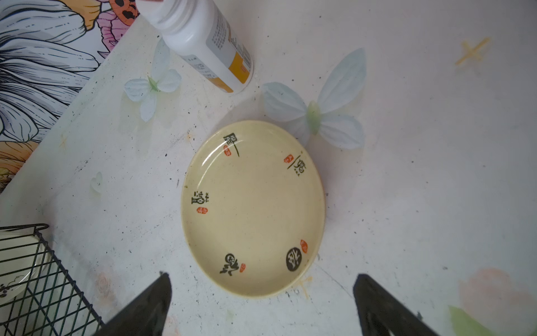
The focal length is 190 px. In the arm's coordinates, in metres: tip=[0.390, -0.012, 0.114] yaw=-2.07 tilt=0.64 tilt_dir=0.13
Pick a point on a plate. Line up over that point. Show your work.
Plate: pixel (252, 197)
Going straight down, the gripper lands at: (296, 242)
Gap right in the image ≈ -0.047 m
Gap up in the image ≈ 0.035 m
Image right, in the arm's axes = (cos(yaw), sin(yaw)) = (cos(-2.07), sin(-2.07)) = (-0.479, -0.878)
Image up, in the arm's axes = (-sin(yaw), cos(yaw)) = (0.878, -0.479)
Move = gap right · image right + gap up · image up = -0.047 · (-0.479, -0.878) + 0.035 · (0.878, -0.479) = (0.053, 0.025) m
New position = tip + move = (0.390, -0.012) + (0.053, 0.025) = (0.443, 0.013) m
Distance to move = √(0.053² + 0.025²) = 0.059 m
Already lined up (within 0.02 m)? 0.059 ≥ 0.02, so no
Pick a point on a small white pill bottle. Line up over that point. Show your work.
Small white pill bottle: pixel (191, 22)
Going straight down, the gripper lands at: (296, 242)
Gap right in the image ≈ -0.062 m
Gap up in the image ≈ 0.159 m
Image right, in the arm's axes = (cos(yaw), sin(yaw)) = (cos(-2.07), sin(-2.07)) = (-0.479, -0.878)
Image up, in the arm's axes = (-sin(yaw), cos(yaw)) = (0.878, -0.479)
Move = gap right · image right + gap up · image up = -0.062 · (-0.479, -0.878) + 0.159 · (0.878, -0.479) = (0.169, -0.022) m
New position = tip + move = (0.390, -0.012) + (0.169, -0.022) = (0.559, -0.034) m
Distance to move = √(0.169² + (-0.022)²) = 0.170 m
Already lined up (within 0.02 m)? 0.170 ≥ 0.02, so no
